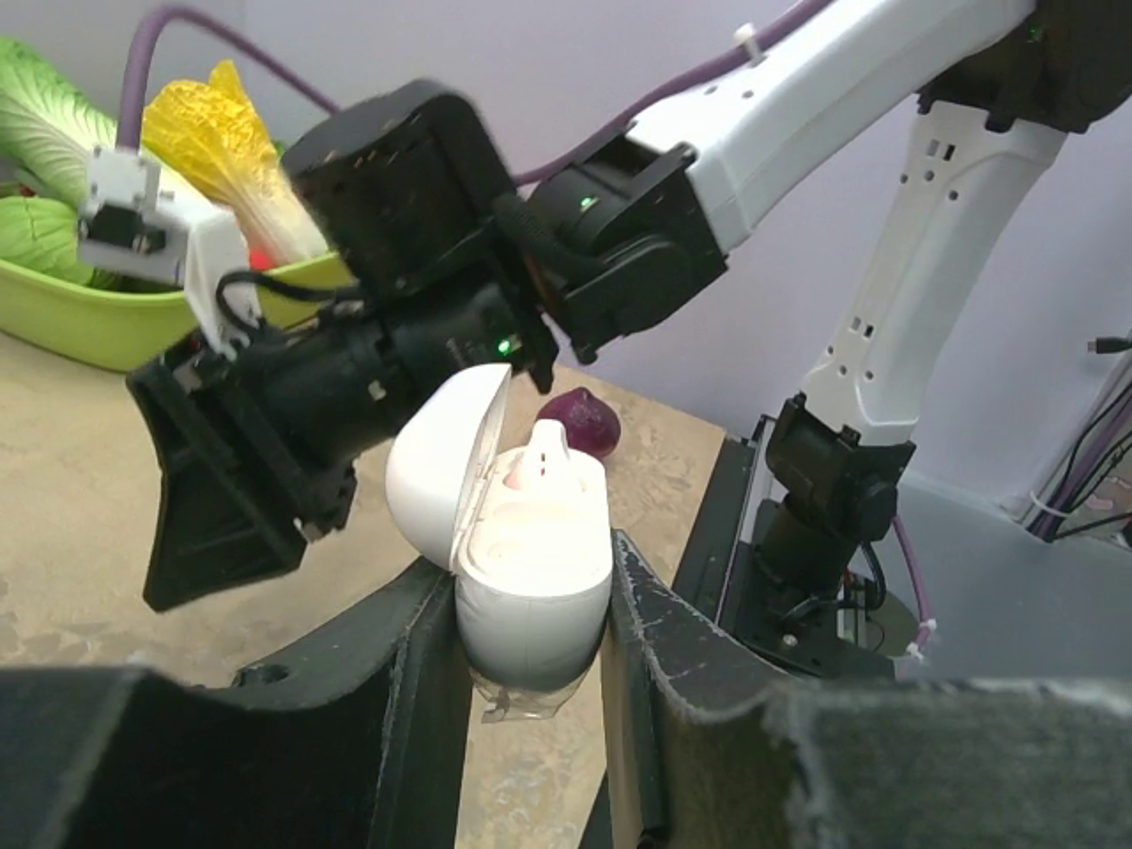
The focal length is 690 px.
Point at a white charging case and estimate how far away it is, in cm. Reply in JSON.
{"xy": [517, 520], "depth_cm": 11.3}
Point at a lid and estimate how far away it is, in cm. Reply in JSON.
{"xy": [443, 451], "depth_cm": 11.1}
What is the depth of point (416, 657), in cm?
8.1
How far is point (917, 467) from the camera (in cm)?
75.7
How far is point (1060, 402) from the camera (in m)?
0.683
